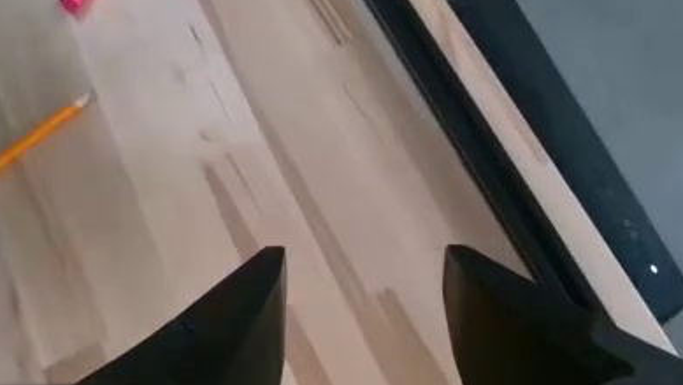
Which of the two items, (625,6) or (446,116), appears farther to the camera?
(625,6)

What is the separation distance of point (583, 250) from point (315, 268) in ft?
0.494

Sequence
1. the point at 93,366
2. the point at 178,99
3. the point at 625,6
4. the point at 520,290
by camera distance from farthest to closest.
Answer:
the point at 625,6, the point at 178,99, the point at 93,366, the point at 520,290

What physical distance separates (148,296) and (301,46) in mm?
183

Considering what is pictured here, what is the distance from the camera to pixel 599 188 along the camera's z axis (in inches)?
28.65

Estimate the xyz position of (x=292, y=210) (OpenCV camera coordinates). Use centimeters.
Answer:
(-3.0, 1.0, 34.3)

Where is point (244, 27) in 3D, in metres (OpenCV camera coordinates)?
(-0.065, -0.111, 0.375)

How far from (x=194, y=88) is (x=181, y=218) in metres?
0.087

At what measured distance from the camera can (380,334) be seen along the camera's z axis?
0.321m

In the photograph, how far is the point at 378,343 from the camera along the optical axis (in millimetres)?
320

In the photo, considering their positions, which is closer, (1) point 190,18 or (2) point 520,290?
(2) point 520,290

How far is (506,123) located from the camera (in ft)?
1.131

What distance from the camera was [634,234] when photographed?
2.303 ft

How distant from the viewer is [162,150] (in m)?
0.359

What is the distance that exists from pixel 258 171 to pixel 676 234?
3.566 ft

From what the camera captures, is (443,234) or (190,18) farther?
(190,18)

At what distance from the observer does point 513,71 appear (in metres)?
0.817

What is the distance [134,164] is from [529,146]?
0.801 ft

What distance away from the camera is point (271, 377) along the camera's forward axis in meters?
0.088

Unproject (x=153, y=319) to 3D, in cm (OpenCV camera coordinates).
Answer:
(-11.1, 7.4, 33.3)

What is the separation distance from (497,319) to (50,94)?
376 mm

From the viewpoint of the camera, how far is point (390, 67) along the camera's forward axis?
0.359m

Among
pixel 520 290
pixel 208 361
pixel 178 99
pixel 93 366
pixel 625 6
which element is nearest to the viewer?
pixel 208 361
